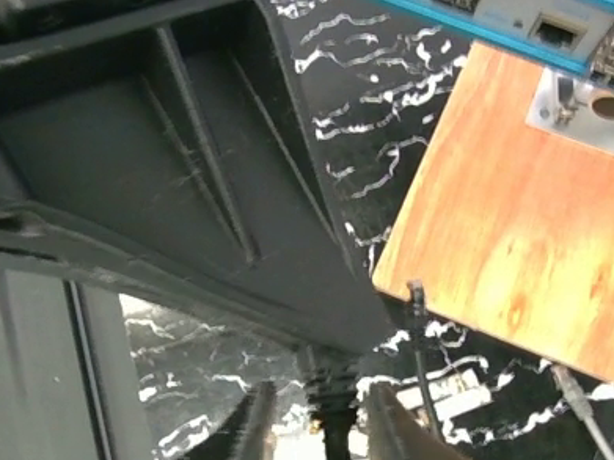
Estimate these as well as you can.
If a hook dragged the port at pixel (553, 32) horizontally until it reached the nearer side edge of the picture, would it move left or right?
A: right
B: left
A
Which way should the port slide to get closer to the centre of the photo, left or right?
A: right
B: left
B
